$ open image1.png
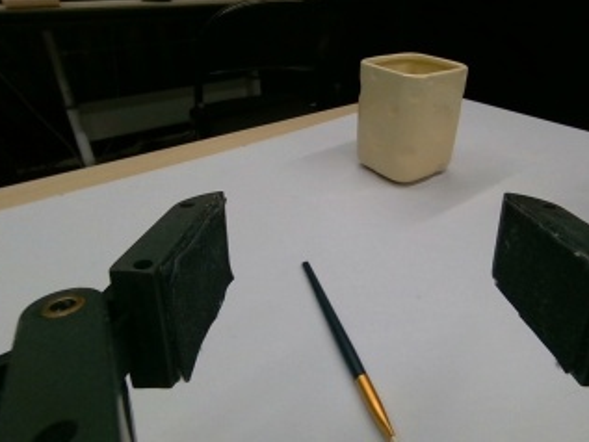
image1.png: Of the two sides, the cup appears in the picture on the right.
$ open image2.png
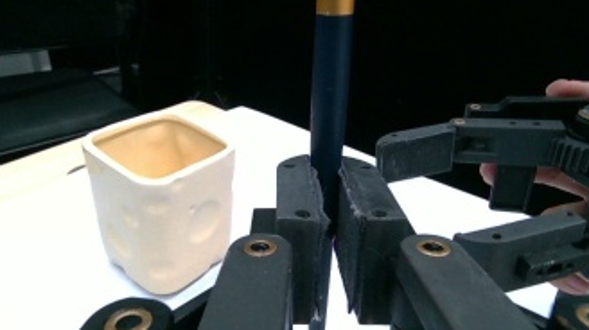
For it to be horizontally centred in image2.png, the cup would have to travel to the right.
